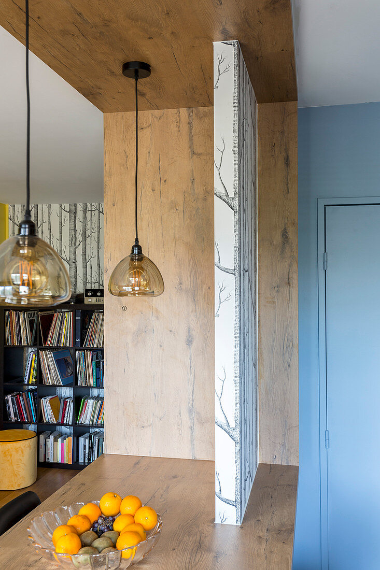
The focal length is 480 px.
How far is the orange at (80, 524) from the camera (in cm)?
127.9
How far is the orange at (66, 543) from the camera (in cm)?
117.7
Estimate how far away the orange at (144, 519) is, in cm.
128.6
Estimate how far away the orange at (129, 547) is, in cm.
118.5
